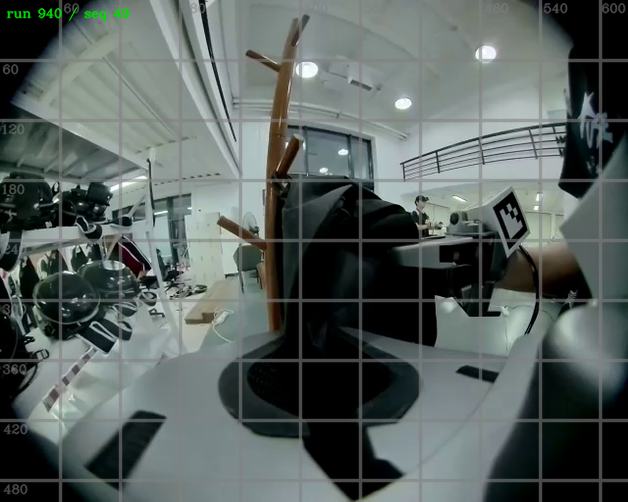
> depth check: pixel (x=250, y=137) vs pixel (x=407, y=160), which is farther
Pixel (x=407, y=160), I'd say.
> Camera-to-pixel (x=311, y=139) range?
Its depth is about 4.40 m.
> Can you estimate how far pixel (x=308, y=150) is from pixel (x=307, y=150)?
Approximately 0.05 m.
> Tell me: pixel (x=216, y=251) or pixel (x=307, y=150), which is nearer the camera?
pixel (x=216, y=251)
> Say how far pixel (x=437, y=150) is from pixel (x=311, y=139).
About 4.28 m, straight-line.
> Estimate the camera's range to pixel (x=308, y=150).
The camera is 4.47 m from pixel (x=308, y=150).
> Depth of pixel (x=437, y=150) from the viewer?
That's 3.45 m.
